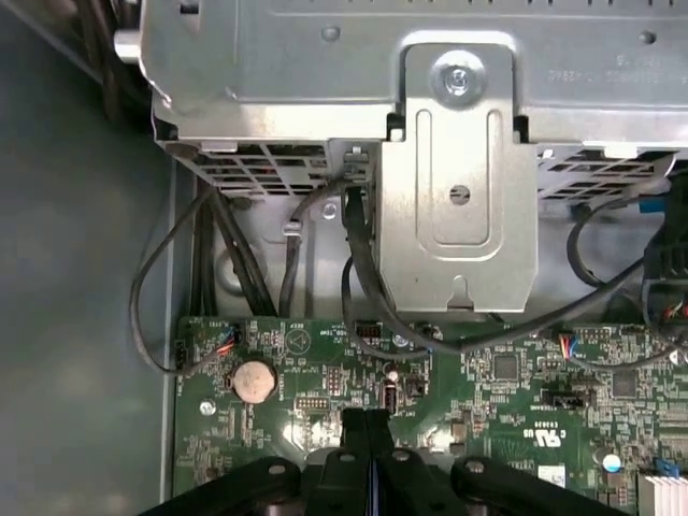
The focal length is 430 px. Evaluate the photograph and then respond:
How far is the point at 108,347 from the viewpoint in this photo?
15.5 cm

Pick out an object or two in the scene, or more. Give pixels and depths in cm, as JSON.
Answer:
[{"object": "coin battery", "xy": [253, 381], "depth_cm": 20.4}, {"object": "metal drive cage", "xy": [456, 204], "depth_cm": 13.1}, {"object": "socket mid-motherboard", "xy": [505, 418], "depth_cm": 20.7}]

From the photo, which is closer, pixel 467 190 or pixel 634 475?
pixel 467 190

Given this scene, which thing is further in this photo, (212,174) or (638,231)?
(638,231)

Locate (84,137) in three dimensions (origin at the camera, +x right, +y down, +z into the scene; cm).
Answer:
(-8.4, -4.1, 13.8)

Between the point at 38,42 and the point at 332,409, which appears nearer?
the point at 38,42

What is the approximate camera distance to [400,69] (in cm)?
13.4

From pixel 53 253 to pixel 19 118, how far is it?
0.038 meters

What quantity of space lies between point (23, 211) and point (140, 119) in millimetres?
60

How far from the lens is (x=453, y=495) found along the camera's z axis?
0.088m

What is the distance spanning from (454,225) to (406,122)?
3.5cm

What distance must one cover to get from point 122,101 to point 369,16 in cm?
8.6

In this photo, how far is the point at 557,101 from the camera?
133 mm

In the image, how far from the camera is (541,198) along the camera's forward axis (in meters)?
0.214

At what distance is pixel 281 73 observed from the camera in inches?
5.29

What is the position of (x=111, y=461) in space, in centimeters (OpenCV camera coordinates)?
(-8.6, 7.5, 15.8)

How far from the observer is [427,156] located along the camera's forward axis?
5.18 inches

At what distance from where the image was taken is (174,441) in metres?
0.209
